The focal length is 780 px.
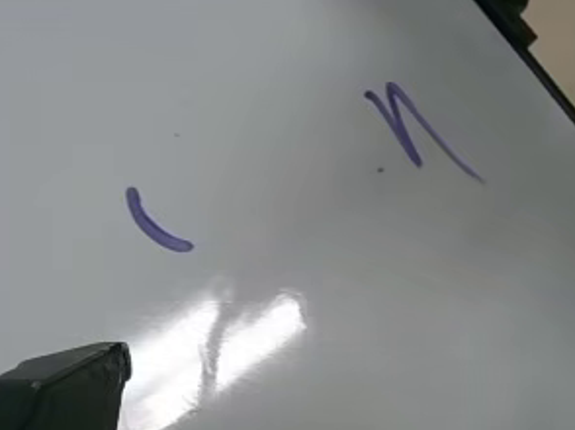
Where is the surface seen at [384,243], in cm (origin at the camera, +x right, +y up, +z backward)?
(2.2, -0.7, -17.2)

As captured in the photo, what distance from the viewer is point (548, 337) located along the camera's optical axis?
0.17 metres

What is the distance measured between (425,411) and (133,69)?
0.10 meters

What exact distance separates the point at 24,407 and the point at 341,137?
0.398ft

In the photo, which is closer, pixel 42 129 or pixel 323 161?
pixel 42 129

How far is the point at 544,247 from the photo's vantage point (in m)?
0.19

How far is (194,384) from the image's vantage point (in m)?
0.14

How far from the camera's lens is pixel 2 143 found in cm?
14.9

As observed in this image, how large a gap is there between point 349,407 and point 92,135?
0.07 m

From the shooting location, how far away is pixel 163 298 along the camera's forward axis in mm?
145

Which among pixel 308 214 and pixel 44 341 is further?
pixel 308 214

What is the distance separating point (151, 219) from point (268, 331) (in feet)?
0.10

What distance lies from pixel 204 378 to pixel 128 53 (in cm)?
7.4

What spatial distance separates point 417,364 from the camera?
6.23 inches

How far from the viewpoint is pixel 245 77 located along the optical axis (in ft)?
0.59

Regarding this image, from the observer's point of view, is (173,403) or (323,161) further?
(323,161)

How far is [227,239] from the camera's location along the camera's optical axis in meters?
0.16

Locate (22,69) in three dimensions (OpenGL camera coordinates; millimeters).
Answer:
(-53, 29, -159)

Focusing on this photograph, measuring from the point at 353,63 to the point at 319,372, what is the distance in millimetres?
85

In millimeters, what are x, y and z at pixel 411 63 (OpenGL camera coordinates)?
(33, 39, -206)

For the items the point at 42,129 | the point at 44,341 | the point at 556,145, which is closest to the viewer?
the point at 44,341

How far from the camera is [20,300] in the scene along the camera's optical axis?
13.4cm

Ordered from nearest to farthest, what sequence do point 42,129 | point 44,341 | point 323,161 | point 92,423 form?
1. point 92,423
2. point 44,341
3. point 42,129
4. point 323,161
